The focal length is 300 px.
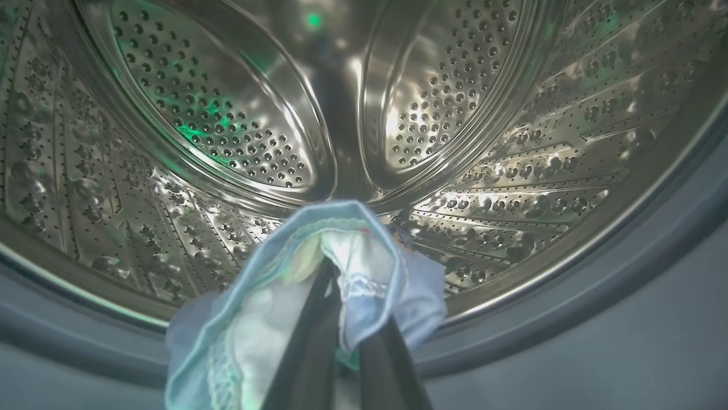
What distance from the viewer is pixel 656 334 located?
3.97 inches

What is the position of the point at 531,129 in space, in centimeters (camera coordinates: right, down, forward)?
(18.7, -8.4, 34.0)

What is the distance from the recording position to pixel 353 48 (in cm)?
33.9

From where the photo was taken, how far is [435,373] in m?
0.148

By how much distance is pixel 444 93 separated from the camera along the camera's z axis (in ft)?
1.260

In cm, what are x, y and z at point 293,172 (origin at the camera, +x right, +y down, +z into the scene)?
(-9.7, -4.4, 41.9)

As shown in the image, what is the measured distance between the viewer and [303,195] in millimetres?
434

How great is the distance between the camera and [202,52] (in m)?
0.335

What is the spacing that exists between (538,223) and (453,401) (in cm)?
21.3

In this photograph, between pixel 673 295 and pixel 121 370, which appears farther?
pixel 121 370

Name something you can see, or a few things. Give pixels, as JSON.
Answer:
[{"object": "grey rubber ring", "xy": [666, 233]}]

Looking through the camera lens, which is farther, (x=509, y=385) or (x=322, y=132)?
(x=322, y=132)

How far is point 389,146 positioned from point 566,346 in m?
0.326

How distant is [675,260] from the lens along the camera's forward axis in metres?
0.107

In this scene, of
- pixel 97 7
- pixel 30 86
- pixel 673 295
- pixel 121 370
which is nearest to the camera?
pixel 673 295

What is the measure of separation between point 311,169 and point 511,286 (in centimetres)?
31.4

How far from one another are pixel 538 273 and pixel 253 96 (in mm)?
351

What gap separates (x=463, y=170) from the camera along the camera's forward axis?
0.409 meters
